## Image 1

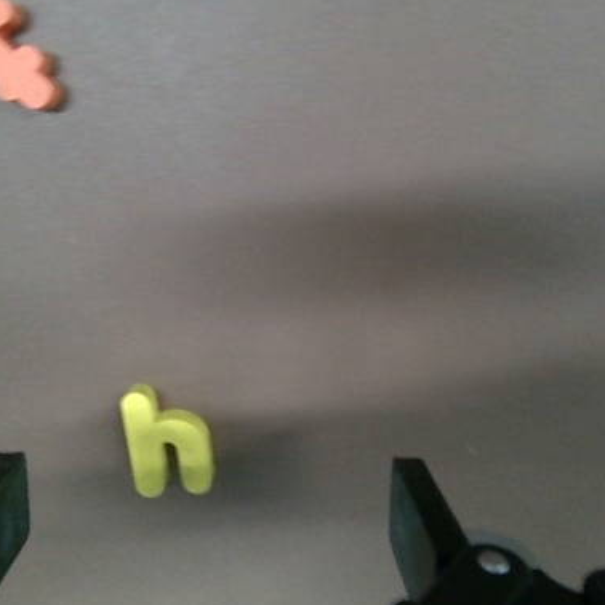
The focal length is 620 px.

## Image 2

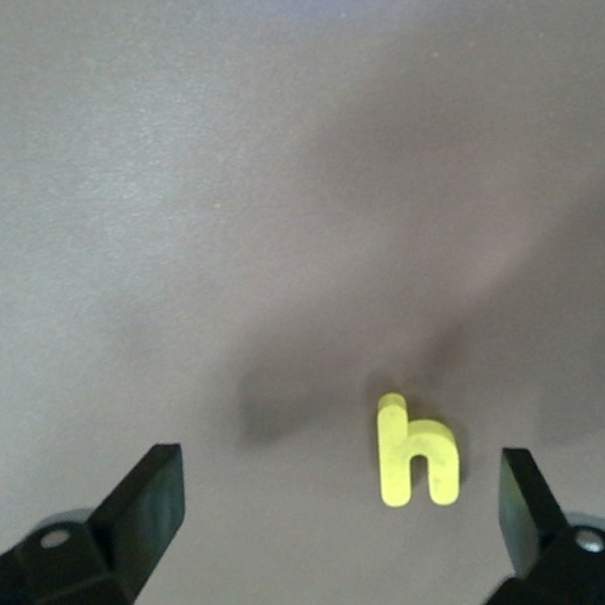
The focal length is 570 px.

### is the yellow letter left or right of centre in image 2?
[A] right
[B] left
[A]

